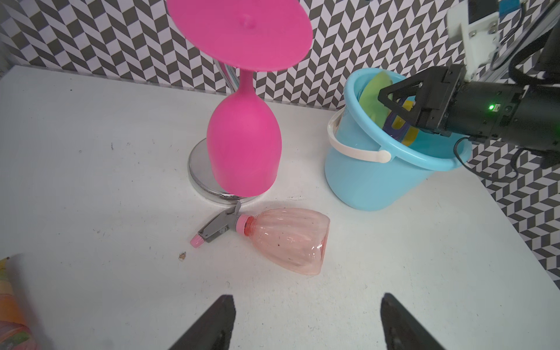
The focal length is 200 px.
If you spun the picture half a turn, which of the pinkish spray bottle seen at (x=288, y=242) or the pink goblet would sit lower in the frame?
1. the pinkish spray bottle 2. the pink goblet
Answer: 2
Which has less clearance from the photo's top edge, the pink goblet or the pinkish spray bottle seen at (x=288, y=242)?
1. the pink goblet 2. the pinkish spray bottle
Answer: 1
